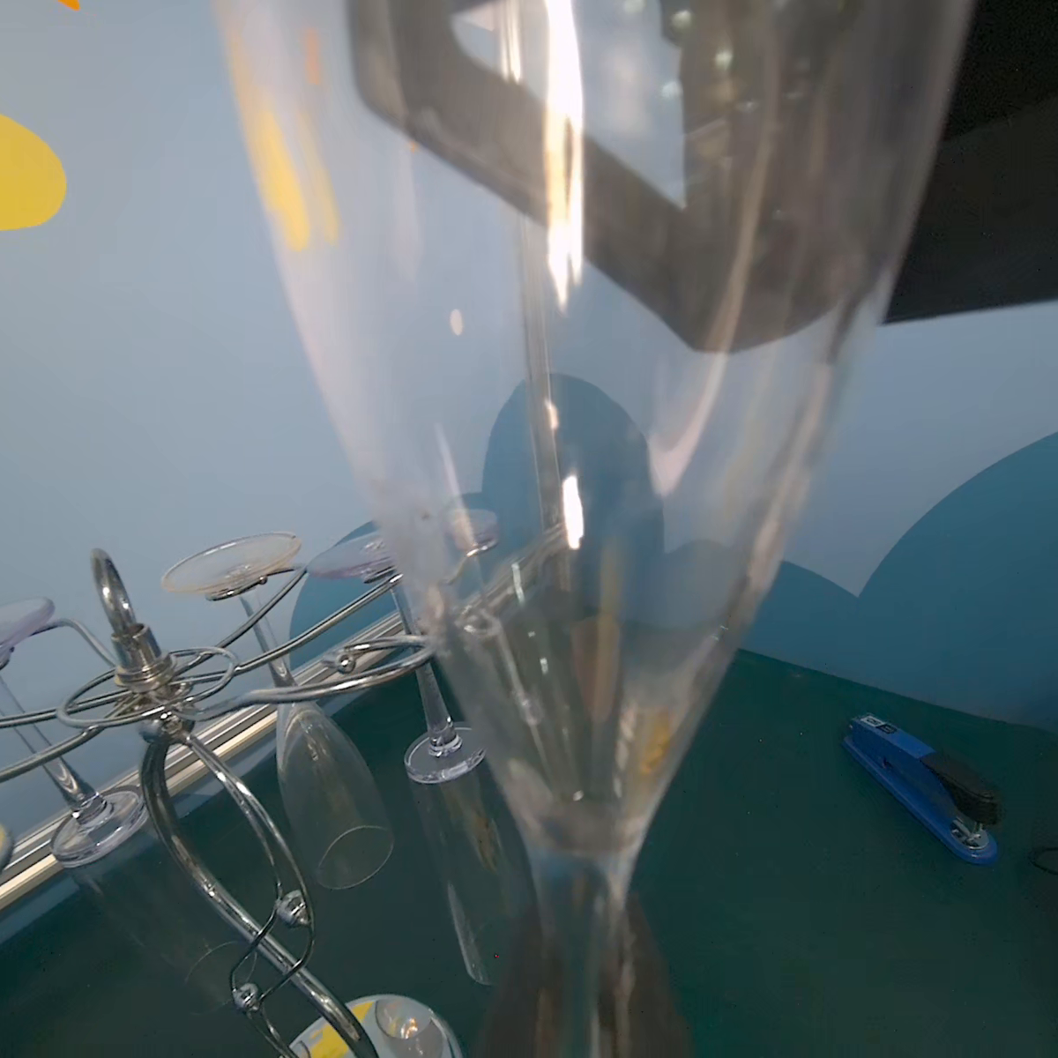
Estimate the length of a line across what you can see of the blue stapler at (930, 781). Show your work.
Real size ≈ 5.8 cm
Edges: (906, 808), (952, 758)
Apparent size = √((952 − 906)² + (808 − 758)²) = 68 px
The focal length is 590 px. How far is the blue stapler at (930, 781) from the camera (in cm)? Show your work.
Distance from the camera = focal length × real size / apparent size = 590 × 5.8 / 68 = 50.3 cm
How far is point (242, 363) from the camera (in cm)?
55.7
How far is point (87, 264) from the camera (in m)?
0.45
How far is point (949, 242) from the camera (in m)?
0.08
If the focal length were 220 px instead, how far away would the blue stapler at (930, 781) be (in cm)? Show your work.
Distance from the camera = focal length × real size / apparent size = 220 × 5.8 / 68 = 18.8 cm
